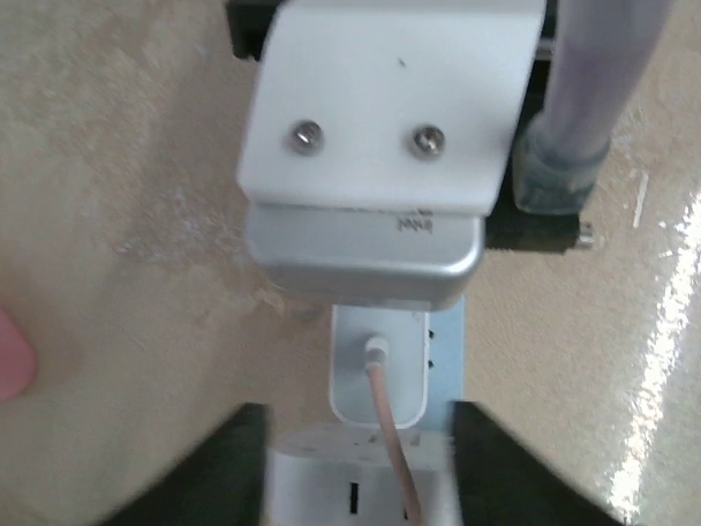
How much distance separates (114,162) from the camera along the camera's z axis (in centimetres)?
22.4

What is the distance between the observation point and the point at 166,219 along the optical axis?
21.6 centimetres

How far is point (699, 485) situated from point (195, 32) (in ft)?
0.999

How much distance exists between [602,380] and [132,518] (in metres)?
0.183

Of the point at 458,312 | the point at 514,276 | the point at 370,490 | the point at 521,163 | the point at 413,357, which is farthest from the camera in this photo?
the point at 514,276

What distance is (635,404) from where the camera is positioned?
7.14 inches

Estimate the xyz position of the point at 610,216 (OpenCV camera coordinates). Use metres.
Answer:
(0.113, -0.020, 0.194)

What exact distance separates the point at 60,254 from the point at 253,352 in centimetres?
10.9

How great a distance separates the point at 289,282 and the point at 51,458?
193mm

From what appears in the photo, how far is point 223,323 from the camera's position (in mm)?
205

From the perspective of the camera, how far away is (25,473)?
20.3 cm

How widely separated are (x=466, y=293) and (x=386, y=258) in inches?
5.16

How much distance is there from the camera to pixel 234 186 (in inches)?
8.47

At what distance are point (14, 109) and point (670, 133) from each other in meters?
0.321

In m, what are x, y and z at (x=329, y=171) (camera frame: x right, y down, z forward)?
(-0.003, -0.015, 0.074)

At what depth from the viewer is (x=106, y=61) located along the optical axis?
0.767ft

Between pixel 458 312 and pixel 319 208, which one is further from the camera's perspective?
pixel 458 312

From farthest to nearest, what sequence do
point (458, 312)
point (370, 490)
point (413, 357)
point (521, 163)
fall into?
point (458, 312) → point (413, 357) → point (370, 490) → point (521, 163)

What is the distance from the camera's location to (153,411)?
0.663 ft

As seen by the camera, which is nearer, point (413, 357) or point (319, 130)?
point (319, 130)

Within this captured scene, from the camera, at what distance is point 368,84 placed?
7.8 centimetres

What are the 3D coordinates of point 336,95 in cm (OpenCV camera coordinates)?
(-0.2, -2.9, 7.8)

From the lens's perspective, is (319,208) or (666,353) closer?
(319,208)
